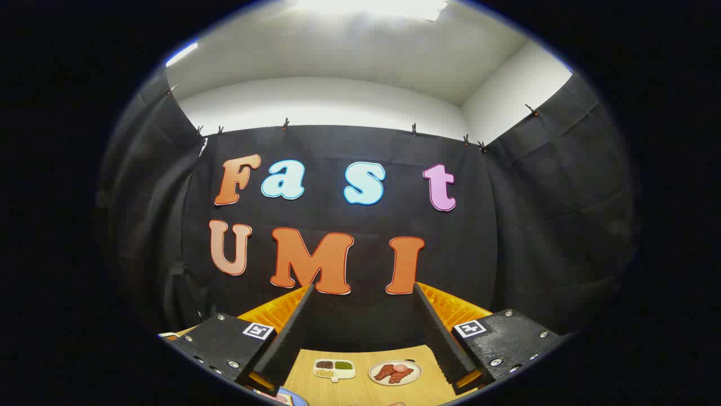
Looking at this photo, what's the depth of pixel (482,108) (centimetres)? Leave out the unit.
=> 175.7
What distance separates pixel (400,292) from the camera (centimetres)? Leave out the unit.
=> 67.8
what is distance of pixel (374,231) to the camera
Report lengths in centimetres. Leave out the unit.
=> 74.4
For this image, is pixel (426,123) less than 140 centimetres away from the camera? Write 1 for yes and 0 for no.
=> 0
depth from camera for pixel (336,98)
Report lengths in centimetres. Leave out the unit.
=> 180.4
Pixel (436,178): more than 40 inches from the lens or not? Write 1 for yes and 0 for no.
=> 0
